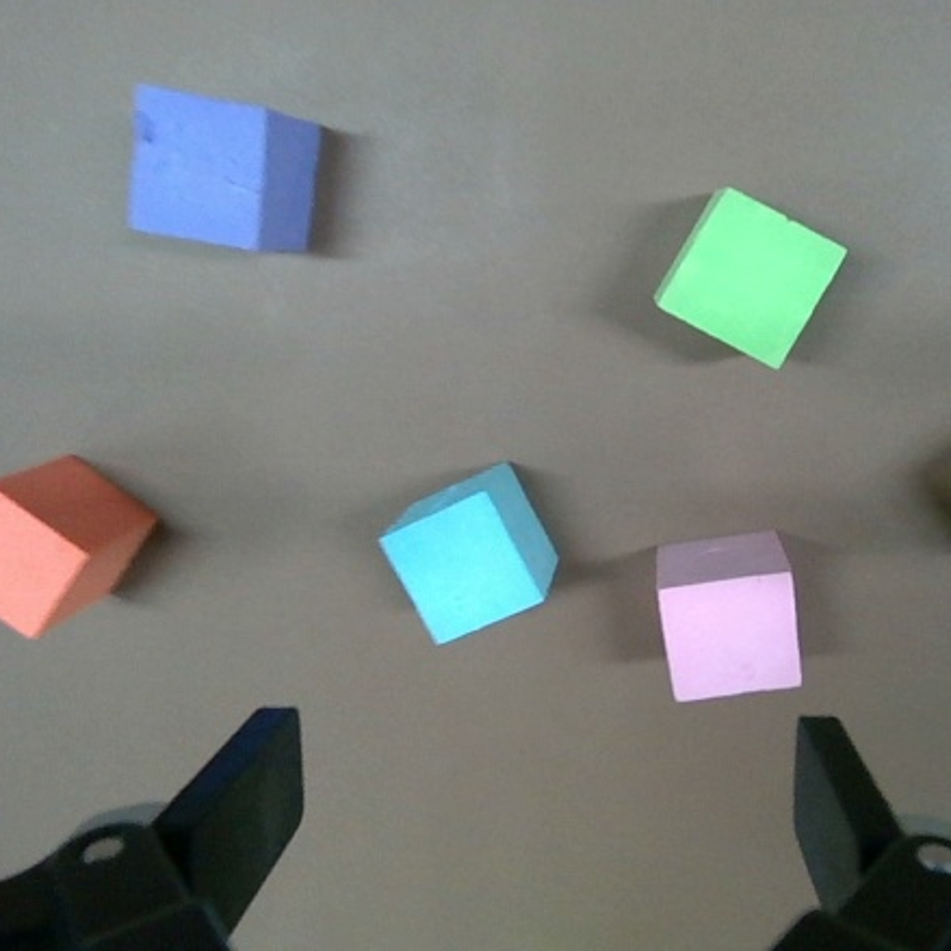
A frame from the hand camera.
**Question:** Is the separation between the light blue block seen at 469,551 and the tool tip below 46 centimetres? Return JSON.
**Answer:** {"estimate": true}

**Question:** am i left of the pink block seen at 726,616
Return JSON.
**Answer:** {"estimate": true}

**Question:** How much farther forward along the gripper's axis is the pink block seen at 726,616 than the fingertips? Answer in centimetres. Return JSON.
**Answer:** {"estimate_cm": 23.0}

